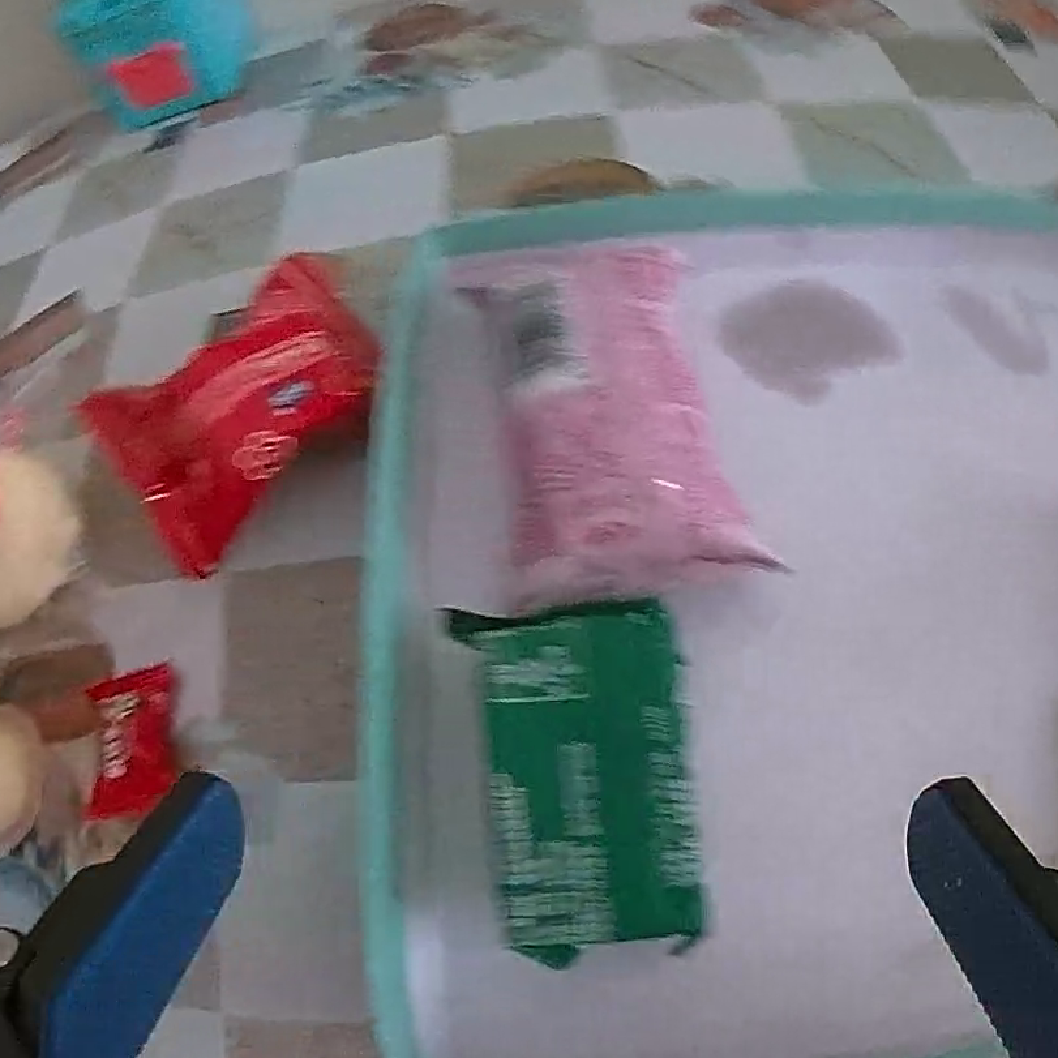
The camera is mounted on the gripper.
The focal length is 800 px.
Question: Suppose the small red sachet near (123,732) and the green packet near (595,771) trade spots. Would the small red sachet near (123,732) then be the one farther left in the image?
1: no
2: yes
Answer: 1

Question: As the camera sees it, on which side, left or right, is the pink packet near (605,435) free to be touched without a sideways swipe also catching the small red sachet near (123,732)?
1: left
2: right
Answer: 2

